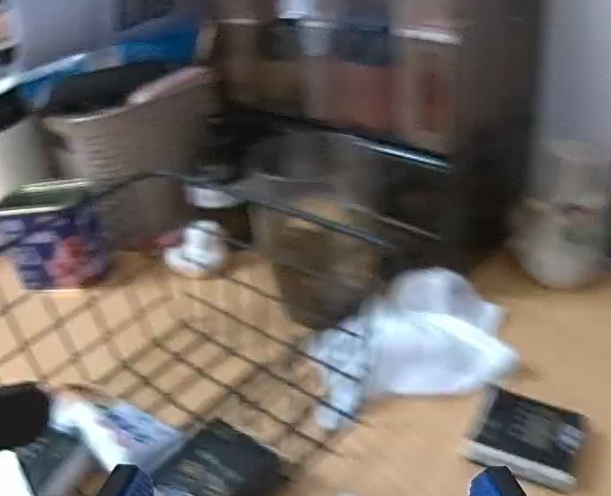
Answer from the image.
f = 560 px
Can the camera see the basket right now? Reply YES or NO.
YES

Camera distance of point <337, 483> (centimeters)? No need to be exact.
From where the picture was taken, point <337, 483> is about 28 cm away.

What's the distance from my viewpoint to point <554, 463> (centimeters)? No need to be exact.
The distance between the lens and point <554, 463> is 26 cm.

